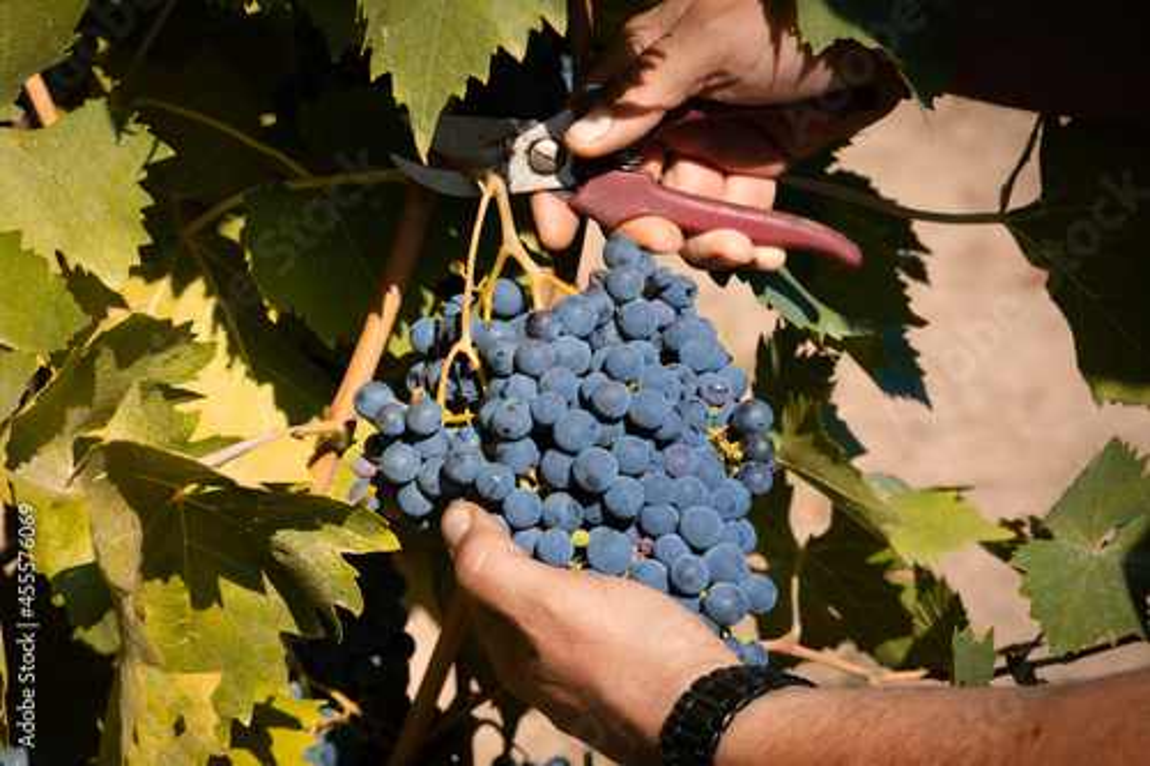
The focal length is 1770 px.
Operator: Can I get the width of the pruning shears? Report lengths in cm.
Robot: approx. 5.3cm
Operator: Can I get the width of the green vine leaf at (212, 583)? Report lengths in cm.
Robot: approx. 11.2cm
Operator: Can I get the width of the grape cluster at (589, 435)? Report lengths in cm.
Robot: approx. 15.7cm
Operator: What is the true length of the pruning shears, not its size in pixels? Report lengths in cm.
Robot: approx. 20.7cm
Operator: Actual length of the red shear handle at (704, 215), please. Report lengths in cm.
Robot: approx. 12.6cm
